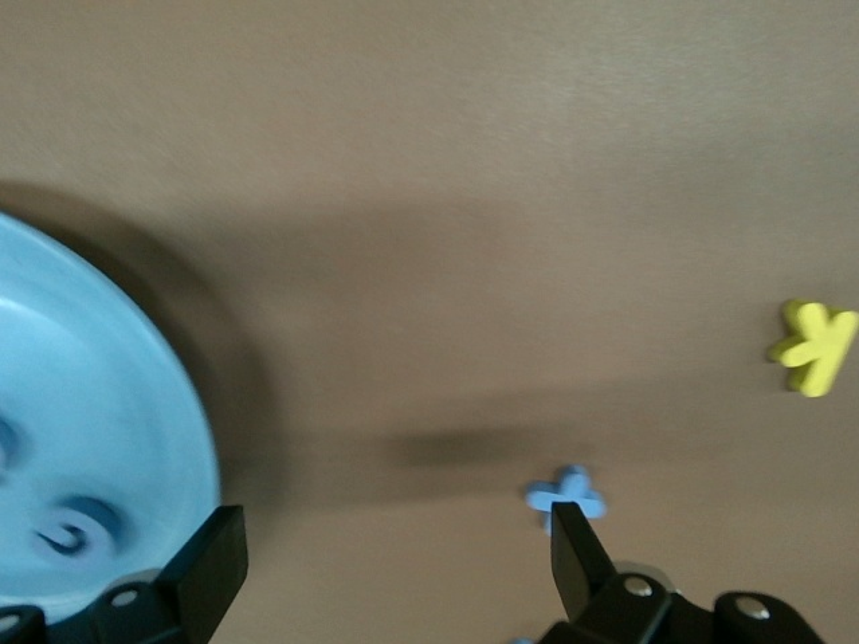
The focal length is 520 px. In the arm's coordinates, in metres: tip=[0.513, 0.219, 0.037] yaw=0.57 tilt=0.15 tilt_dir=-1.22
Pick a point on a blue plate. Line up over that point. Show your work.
Blue plate: pixel (95, 401)
Spot straight below the gripper: (407, 445)
Gap right in the image ≈ -0.118 m
Gap up in the image ≈ 0.022 m
Image right, in the arm's axes = (cos(yaw), sin(yaw)) = (cos(0.57), sin(0.57)) = (0.842, 0.540)
Image up, in the arm's axes = (-sin(yaw), cos(yaw)) = (-0.540, 0.842)
Move = gap right × image right + gap up × image up = -0.118 × (0.842, 0.540) + 0.022 × (-0.540, 0.842) = (-0.111, -0.045) m
Target = tip + move = (0.513, 0.219) + (-0.111, -0.045) = (0.402, 0.174) m
Distance to move = √((-0.111)² + (-0.045)²) = 0.120 m
Lined up already (within 0.02 m)? 0.120 ≥ 0.02, so no
